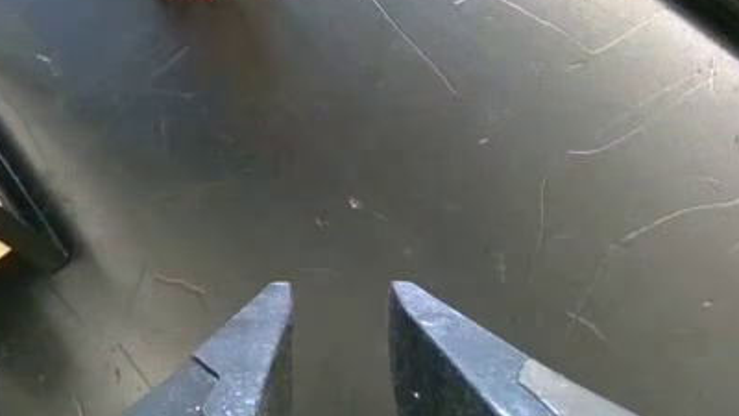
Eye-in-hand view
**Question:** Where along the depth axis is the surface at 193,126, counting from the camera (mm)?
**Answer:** 283 mm

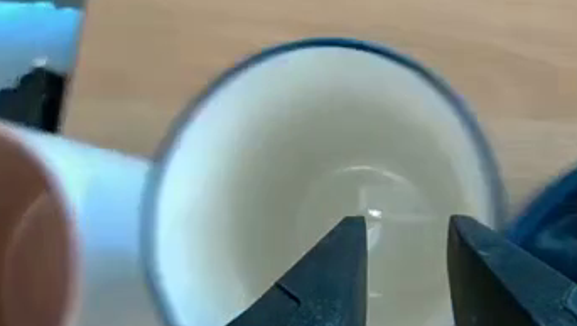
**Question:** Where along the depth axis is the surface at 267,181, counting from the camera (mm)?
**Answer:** 161 mm

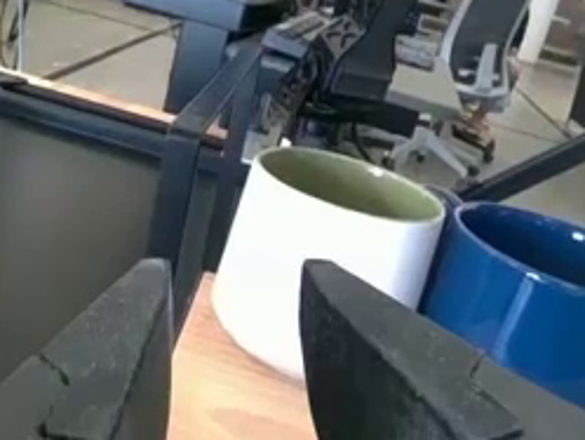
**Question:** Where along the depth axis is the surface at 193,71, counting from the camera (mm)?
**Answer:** 1166 mm

